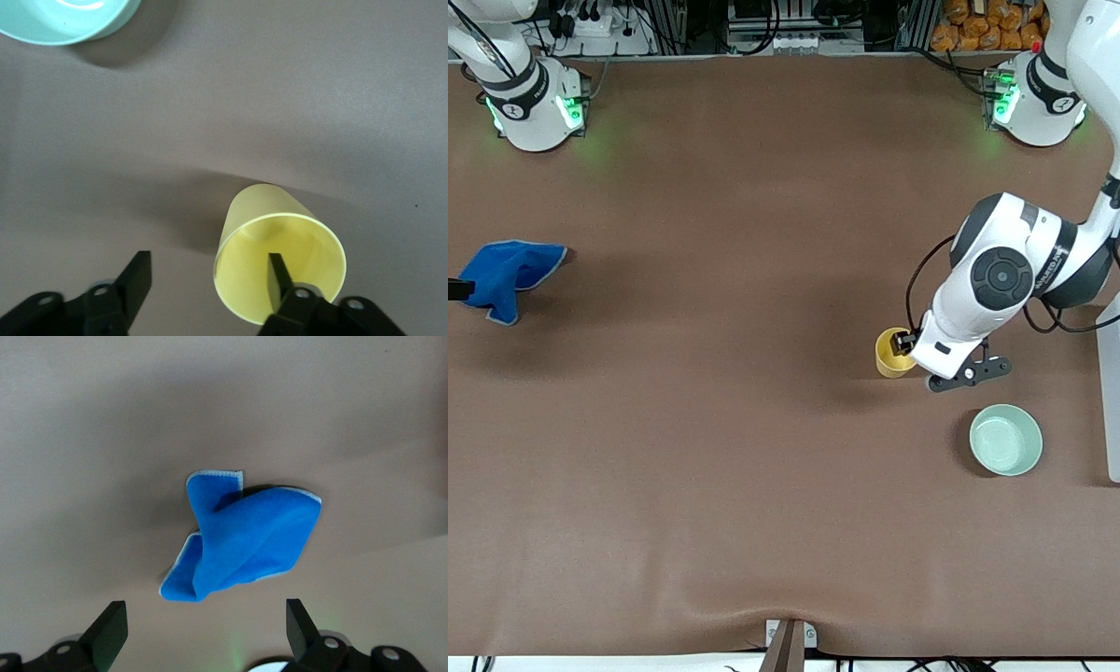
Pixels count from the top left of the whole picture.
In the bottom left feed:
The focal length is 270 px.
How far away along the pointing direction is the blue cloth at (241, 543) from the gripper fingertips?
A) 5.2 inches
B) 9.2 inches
A) 5.2 inches
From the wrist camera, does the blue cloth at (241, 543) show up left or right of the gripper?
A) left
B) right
B) right
